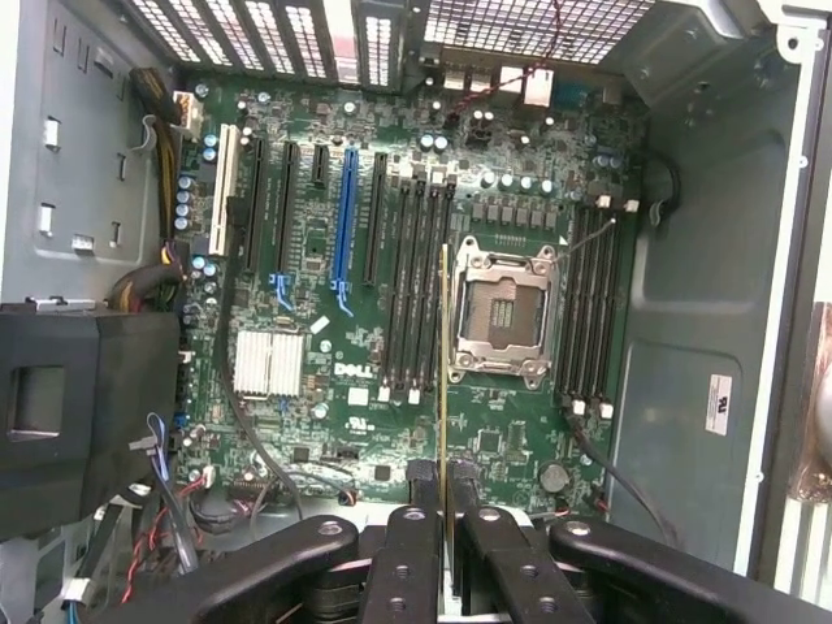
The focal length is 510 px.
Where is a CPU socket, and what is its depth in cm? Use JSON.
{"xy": [503, 291], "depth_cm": 36.2}
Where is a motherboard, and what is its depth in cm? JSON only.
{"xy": [362, 187], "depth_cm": 35.5}
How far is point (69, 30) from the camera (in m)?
0.232
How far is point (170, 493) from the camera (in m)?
0.259
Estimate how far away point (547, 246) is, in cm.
36.3
